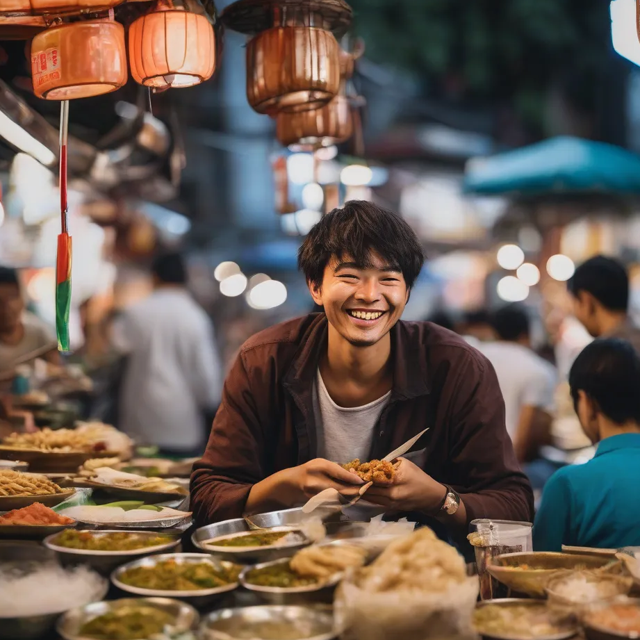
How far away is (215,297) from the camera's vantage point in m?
26.3

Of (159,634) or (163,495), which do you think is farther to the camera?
(163,495)

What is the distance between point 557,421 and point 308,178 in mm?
3177

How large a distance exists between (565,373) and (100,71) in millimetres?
8484

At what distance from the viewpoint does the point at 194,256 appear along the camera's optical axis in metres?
28.4

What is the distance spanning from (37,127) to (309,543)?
11.2ft

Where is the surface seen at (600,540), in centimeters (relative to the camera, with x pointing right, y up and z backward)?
(117, -92, -366)

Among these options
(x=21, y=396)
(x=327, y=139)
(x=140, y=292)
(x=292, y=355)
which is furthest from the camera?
(x=140, y=292)

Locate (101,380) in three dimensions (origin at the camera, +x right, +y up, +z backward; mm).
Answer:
(-2368, -654, -9546)

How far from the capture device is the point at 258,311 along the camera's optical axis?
82.1 ft

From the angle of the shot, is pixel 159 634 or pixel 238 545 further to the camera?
pixel 238 545

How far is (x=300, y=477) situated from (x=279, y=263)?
764 inches

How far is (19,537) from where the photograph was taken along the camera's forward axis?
130 inches

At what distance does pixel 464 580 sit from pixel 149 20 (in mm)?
2879

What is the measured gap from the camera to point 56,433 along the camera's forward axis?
5.34m

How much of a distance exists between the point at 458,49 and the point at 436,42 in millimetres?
863

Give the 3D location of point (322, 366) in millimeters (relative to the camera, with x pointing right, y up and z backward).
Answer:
(9, -211, -3990)

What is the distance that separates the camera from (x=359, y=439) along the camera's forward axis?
3891mm

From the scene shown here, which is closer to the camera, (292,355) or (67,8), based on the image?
(67,8)

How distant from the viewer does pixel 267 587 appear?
2.63m

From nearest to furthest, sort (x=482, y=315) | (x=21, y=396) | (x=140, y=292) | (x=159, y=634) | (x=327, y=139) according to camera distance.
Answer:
(x=159, y=634) → (x=327, y=139) → (x=21, y=396) → (x=482, y=315) → (x=140, y=292)

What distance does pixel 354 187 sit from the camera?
851 centimetres

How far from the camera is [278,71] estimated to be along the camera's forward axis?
444cm
